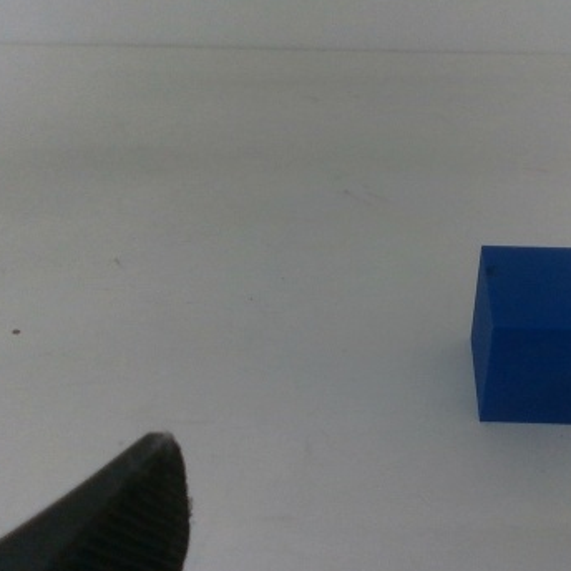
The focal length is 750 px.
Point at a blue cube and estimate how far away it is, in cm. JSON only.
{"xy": [548, 331], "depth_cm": 27.2}
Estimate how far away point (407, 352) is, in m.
0.337
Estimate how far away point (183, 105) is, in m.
0.523
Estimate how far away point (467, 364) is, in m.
0.332
